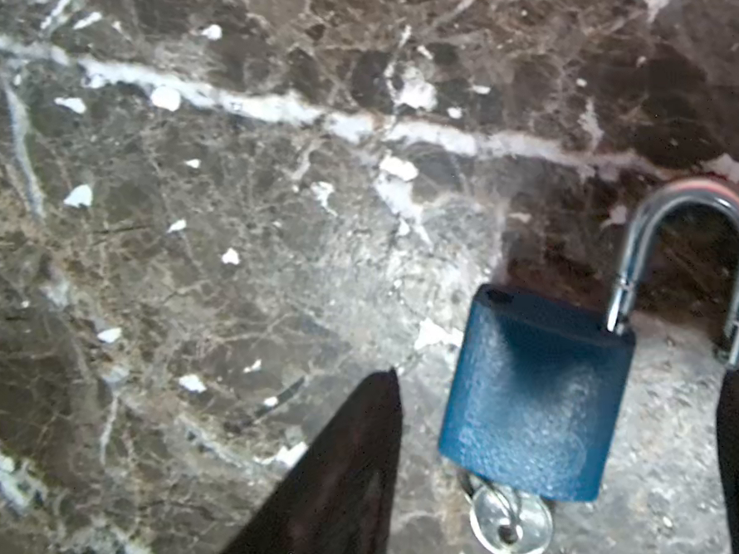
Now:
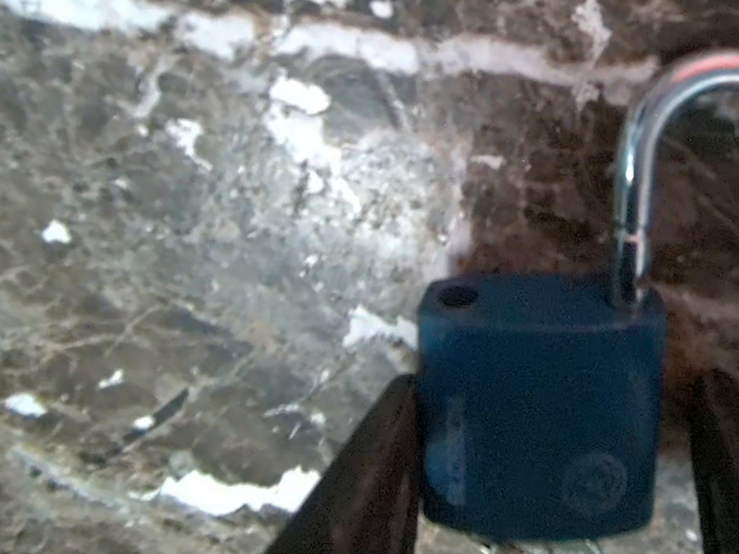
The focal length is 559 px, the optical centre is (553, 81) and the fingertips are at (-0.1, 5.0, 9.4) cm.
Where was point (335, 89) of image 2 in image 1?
[421, 164]
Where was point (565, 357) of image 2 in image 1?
[566, 352]
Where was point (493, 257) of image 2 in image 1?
[521, 286]
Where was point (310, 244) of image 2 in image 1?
[398, 272]
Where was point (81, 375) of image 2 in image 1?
[233, 361]
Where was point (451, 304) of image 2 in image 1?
[491, 299]
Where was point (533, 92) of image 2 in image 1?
[551, 170]
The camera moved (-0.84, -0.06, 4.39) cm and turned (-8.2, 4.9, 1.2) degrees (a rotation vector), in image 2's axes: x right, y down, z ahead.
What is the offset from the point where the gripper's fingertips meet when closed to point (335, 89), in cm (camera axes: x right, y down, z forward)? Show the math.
In image 1: (421, 164)
Lens distortion: small
With the camera's turn undone = (421, 164) rotated by (8.2, -4.9, -1.2) degrees = (372, 88)
Disparity in x = 372 - 335 = 37 px
Pixels from centre = 372 - 553 = -181 px
Depth = (focal length * move right - pixels from centre * move ahead) / disparity = (559 * (-0.84) - (-181) * 4.39) / 37 = (-469.56 - (-794.59)) / 37 = 325.03 / 37 = 8.8 cm
Right of the camera = (x - centre x) * depth / focal length = (335 - 553) * 8.8 / 559 = -3.4 cm
Down from the camera = (y - centre y) * depth / focal length = (89 - 81) * 8.8 / 559 = 0.1 cm
Offset = (right, down, depth) - fingertips = (-3.4, 0.1, 8.8) - (-0.1, 5.0, 9.4) = (-3.3, -4.9, -0.6) cm
Would the fingertips close on that exact spot? no
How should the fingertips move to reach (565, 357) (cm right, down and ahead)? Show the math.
In image 1: (566, 352)
Lens distortion: small
With the camera's turn undone = (566, 352) rotated by (8.2, -4.9, -1.2) degrees = (523, 259)
Disparity in y = 259 - 357 = -98 px
Pixels from centre = 259 - 81 = 178 px
Depth = (focal length * move down - pixels from centre * move ahead) / disparity = (559 * (-0.06) - 178 * 4.39) / (-98) = (-33.54 - 781.42) / (-98) = -814.96 / (-98) = 8.3 cm
Right of the camera ≈ 0.2 cm
Down from the camera ≈ 3.8 cm
Offset = (right, down, depth) - fingertips = (0.2, 3.8, 8.3) - (-0.1, 5.0, 9.4) = (0.3, -1.2, -1.1) cm
Would the fingertips close on that exact spot? maybe
